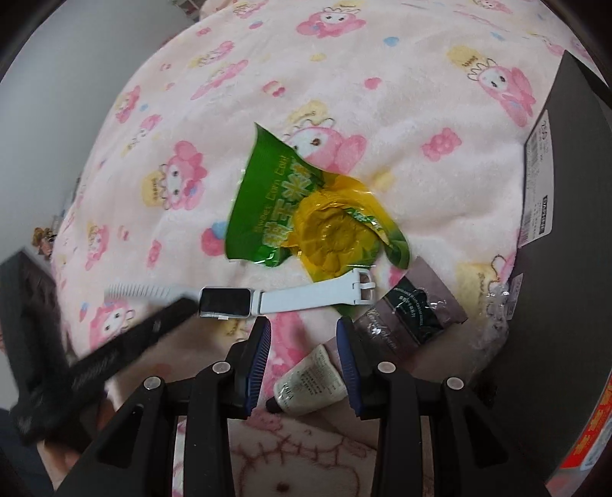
(1) camera to the spot at (453,138) distance pls
Solution: 12.6 cm
(2) What's the z-distance of the spot at (345,413) from the camera?
Solution: 12.6 cm
(3) What's the distance to the spot at (350,396) from the camera position?
Solution: 7.8 cm
(4) Report the depth value at the spot at (389,394).
Solution: 6.3 cm
(5) nearer the camera? the spot at (327,301) or the spot at (111,229)
Solution: The spot at (327,301)
